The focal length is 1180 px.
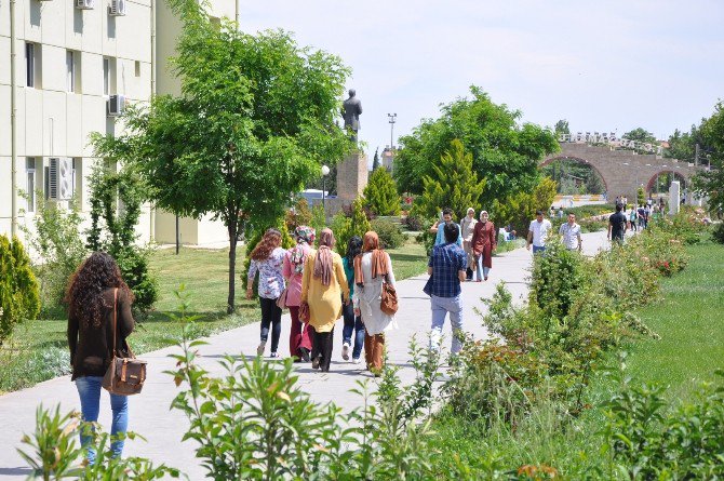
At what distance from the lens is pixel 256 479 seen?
16.2 feet

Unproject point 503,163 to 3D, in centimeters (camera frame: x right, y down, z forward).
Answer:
(451, -246, 3775)

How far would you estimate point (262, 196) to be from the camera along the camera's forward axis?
1864cm

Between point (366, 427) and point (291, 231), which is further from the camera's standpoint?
point (291, 231)

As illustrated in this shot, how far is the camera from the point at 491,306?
11914 mm

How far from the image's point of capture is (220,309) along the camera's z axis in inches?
787

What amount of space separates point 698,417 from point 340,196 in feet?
133

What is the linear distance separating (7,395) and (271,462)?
6641 mm

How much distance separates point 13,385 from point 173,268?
61.0 feet

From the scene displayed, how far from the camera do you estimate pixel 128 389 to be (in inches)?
306

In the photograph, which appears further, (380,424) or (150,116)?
(150,116)

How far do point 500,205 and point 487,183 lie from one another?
4112mm

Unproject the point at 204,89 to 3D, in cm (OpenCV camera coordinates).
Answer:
(-236, -227, 1773)

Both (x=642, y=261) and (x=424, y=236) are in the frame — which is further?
(x=424, y=236)

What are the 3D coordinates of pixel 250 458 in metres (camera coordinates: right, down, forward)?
(-0.46, 0.91, 4.90)

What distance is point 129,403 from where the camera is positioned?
416 inches

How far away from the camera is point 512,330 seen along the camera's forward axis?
10852 mm

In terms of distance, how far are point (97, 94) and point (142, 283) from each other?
1440 cm

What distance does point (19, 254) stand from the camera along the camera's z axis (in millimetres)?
16141

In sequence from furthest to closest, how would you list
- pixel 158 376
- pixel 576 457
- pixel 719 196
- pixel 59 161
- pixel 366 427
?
pixel 719 196, pixel 59 161, pixel 158 376, pixel 576 457, pixel 366 427

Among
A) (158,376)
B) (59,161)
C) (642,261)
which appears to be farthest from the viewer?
(59,161)

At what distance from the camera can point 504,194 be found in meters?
38.7

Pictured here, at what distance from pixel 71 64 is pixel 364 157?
18.8 m
